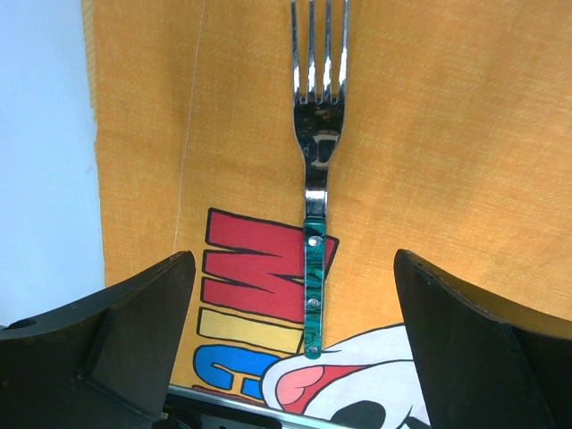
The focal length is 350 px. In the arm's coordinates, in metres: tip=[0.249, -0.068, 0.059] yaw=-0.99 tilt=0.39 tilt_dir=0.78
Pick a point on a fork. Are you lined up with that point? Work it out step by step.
Fork: pixel (318, 109)
Spot straight below the gripper: (300, 212)
Gap right in the picture ≈ 0.009 m
Gap up in the picture ≈ 0.055 m
Picture right, in the arm's axes = (cos(yaw), sin(yaw)) = (cos(-0.99), sin(-0.99)) = (0.549, -0.836)
Picture up, in the arm's axes = (-sin(yaw), cos(yaw)) = (0.836, 0.549)
Move = gap right · picture right + gap up · picture up = 0.009 · (0.549, -0.836) + 0.055 · (0.836, 0.549) = (0.051, 0.023) m
Goal = tip + move = (0.249, -0.068) + (0.051, 0.023) = (0.300, -0.045) m
Length of the move = √(0.051² + 0.023²) = 0.056 m
Lined up (within 0.02 m)? 0.056 ≥ 0.02, so no
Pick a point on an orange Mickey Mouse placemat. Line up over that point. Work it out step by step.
Orange Mickey Mouse placemat: pixel (450, 172)
Spot straight below the gripper: (300, 212)
Gap right in the picture ≈ 0.073 m
Gap up in the picture ≈ 0.025 m
Picture right, in the arm's axes = (cos(yaw), sin(yaw)) = (cos(-0.99), sin(-0.99)) = (0.549, -0.836)
Picture up, in the arm's axes = (-sin(yaw), cos(yaw)) = (0.836, 0.549)
Move = gap right · picture right + gap up · picture up = 0.073 · (0.549, -0.836) + 0.025 · (0.836, 0.549) = (0.061, -0.047) m
Goal = tip + move = (0.249, -0.068) + (0.061, -0.047) = (0.310, -0.115) m
Length of the move = √(0.061² + (-0.047)²) = 0.077 m
Lined up to begin with (within 0.02 m)? 0.077 ≥ 0.02, so no
